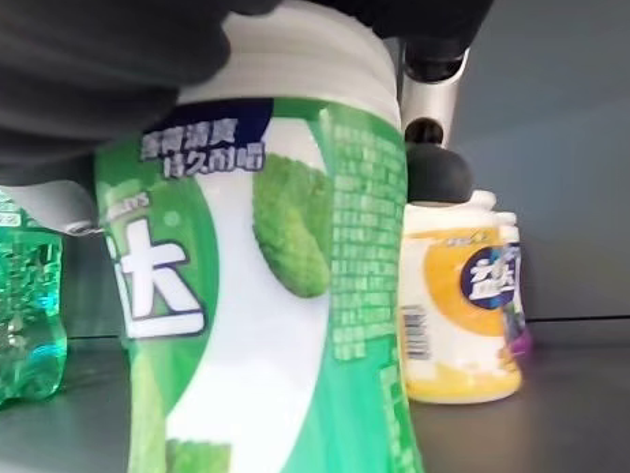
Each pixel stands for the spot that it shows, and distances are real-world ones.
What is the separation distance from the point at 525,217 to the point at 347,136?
26.3 centimetres

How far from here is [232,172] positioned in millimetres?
65

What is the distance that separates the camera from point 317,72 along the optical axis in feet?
0.216

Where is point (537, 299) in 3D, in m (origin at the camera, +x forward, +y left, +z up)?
(0.291, -0.149, -0.042)

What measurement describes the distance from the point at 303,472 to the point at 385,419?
1.4 centimetres

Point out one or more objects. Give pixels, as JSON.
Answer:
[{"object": "yellow jar", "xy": [460, 308]}]

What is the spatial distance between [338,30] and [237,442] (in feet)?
0.215

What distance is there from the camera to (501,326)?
0.626 ft

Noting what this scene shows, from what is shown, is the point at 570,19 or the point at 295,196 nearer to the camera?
the point at 295,196

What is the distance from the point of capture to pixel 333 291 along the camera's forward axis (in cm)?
6.8

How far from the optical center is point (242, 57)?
0.210 ft

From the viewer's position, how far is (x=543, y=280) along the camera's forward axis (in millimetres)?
289

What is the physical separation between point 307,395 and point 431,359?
13.0 centimetres

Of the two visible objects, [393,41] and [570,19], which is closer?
[393,41]

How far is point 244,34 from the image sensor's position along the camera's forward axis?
63 mm

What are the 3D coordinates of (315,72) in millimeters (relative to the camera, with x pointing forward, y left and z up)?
(66, 0, 25)

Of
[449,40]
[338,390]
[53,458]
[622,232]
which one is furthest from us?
[622,232]

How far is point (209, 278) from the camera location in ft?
0.216
